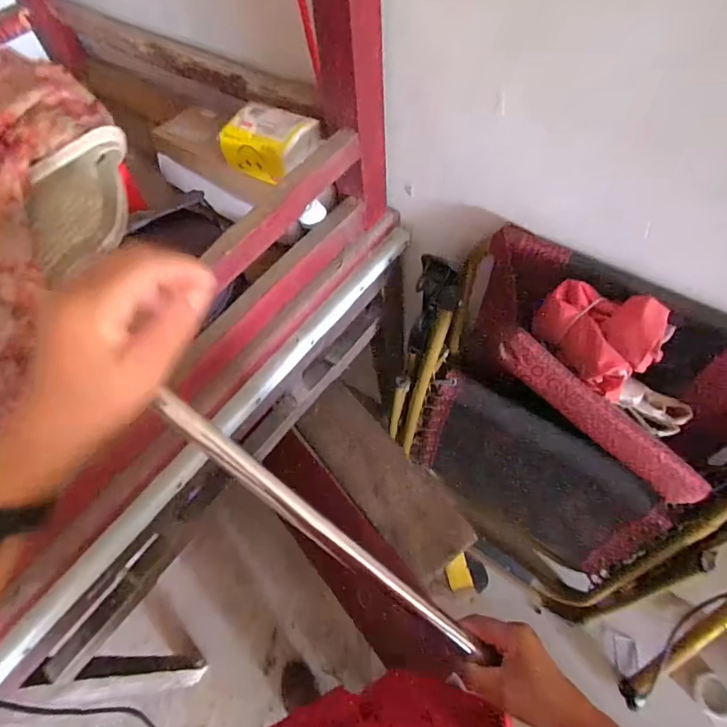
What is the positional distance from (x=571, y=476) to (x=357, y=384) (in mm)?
495

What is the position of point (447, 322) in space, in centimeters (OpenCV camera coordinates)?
(14.7, -7.2, 82.3)

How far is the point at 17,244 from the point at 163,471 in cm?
38.6

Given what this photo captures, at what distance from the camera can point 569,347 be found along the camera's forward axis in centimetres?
65.2

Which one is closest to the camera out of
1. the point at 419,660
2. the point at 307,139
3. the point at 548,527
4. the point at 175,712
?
the point at 419,660

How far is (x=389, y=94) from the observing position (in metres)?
0.72

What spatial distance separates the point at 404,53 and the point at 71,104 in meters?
0.50

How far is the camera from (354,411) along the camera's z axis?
1110 millimetres

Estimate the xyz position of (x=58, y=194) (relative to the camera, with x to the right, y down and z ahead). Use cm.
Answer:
(-22.0, -12.2, 33.8)

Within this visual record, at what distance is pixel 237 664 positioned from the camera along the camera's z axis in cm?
123.9

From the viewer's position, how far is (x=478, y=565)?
1.26m

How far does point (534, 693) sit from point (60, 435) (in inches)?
16.56

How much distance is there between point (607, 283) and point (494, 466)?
0.56 meters

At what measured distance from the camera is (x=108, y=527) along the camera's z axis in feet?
1.95

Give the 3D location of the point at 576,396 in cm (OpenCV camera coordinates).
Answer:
(29.7, 4.7, 65.3)

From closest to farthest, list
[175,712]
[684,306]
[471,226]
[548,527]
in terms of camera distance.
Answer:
[684,306] < [471,226] < [548,527] < [175,712]

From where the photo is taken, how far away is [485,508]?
1148mm

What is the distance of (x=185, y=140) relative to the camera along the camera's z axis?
2.707 ft

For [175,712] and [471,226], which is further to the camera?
[175,712]

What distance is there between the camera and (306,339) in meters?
0.74

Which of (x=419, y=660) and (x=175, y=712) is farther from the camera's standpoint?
(x=175, y=712)

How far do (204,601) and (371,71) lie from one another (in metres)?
1.30

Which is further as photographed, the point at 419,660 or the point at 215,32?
the point at 215,32
